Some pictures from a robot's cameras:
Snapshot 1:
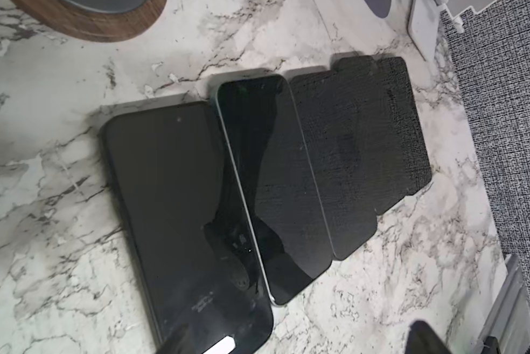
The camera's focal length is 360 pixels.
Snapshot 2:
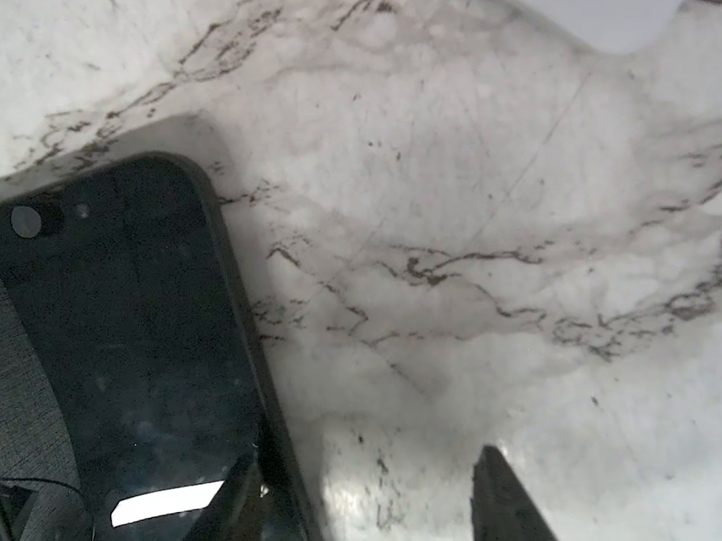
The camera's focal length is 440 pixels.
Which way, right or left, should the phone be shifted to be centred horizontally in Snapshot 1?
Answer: right
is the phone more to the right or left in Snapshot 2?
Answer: left
